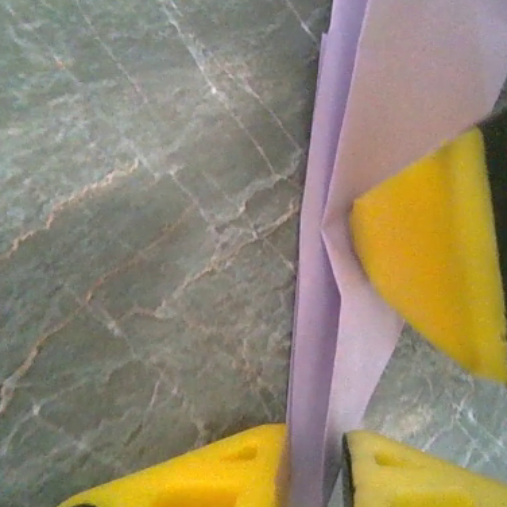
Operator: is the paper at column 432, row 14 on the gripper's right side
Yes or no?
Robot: yes
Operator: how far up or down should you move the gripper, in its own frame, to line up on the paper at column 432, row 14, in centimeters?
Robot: Move the gripper 7.1 cm up.
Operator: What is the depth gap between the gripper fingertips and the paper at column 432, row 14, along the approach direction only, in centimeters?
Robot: Something like 4.9 cm.
